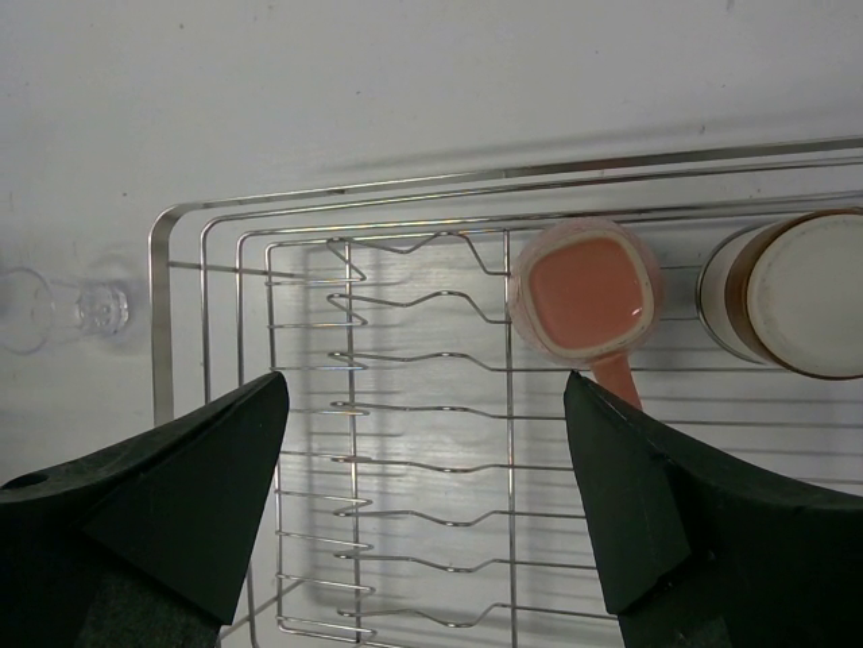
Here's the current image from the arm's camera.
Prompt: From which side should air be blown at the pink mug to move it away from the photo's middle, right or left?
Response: left

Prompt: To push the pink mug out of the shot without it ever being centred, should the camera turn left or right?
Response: left

